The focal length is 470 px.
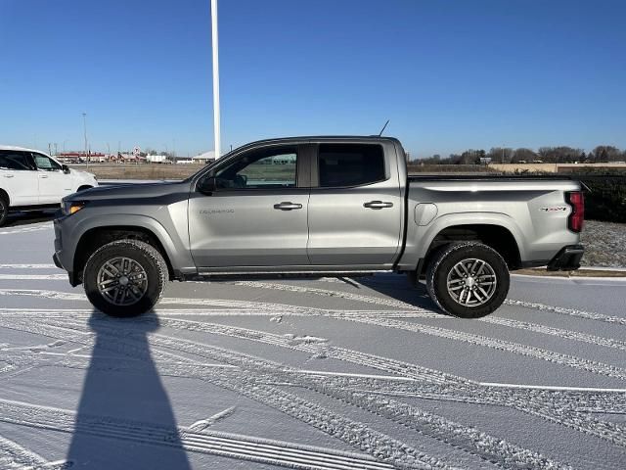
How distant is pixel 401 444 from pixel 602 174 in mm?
19204

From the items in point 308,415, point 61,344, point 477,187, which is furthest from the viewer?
point 477,187

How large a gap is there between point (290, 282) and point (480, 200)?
2.78 meters

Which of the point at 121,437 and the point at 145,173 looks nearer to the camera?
the point at 121,437

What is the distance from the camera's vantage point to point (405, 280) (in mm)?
6648

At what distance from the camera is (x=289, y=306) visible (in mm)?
5305

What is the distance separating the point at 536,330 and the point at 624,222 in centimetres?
980

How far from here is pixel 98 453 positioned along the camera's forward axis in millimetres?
2598

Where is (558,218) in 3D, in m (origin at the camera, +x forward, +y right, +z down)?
(4.88, 2.54, -0.17)

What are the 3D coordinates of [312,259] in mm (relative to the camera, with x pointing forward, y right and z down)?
(4992, -5, 265)

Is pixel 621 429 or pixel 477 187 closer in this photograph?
pixel 621 429

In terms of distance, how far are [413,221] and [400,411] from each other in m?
2.30

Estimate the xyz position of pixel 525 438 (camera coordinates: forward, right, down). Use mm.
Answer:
(2760, 1249, 1192)

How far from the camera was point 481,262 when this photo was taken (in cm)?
489

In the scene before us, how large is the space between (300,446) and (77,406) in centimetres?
155

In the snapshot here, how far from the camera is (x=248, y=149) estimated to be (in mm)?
5027

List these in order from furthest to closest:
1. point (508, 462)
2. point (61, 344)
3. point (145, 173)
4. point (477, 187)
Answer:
point (145, 173) > point (477, 187) > point (61, 344) > point (508, 462)

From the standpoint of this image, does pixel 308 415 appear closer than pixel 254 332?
Yes

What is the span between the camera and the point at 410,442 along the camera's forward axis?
8.95 ft

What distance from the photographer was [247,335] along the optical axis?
4418mm

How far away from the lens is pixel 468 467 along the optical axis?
2498 millimetres

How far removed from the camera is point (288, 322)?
4773 millimetres

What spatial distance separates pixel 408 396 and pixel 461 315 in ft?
6.26
